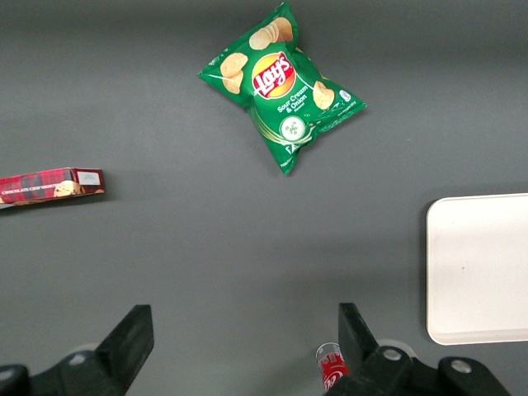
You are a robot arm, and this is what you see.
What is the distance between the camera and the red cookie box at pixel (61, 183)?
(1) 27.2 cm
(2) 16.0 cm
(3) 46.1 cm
3
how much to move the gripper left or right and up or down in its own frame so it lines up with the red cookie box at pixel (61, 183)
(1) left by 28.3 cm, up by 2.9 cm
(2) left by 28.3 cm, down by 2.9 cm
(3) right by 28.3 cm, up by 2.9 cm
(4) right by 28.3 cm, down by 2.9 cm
1
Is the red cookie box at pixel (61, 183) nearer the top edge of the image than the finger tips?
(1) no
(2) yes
2
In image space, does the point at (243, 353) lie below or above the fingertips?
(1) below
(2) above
1
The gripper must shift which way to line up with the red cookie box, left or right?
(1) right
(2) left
2
